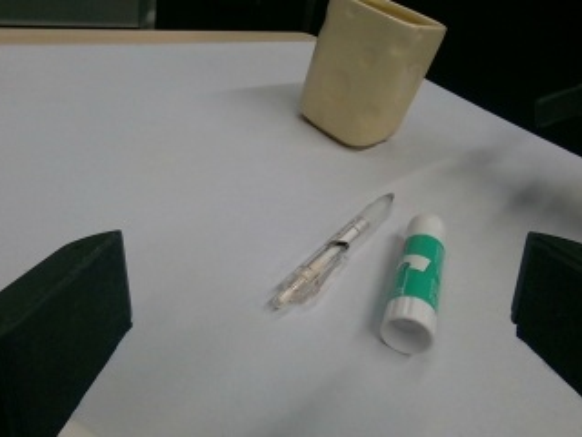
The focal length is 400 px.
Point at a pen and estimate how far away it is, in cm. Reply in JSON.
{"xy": [301, 286], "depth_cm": 20.4}
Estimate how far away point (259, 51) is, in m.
0.493
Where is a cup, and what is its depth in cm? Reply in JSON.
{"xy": [381, 40], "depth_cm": 30.1}
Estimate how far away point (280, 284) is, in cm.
21.3
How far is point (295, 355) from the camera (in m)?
0.182
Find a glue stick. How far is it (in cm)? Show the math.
Location: (406, 332)
Edge pixels: (396, 278), (438, 288)
Span in the image = √((438 − 396)² + (288 − 278)²) = 43 px
Physical span ≈ 2.2 cm
Depth = focal length × physical span / span in the image = 400 × 2.2 / 43 = 20.5 cm
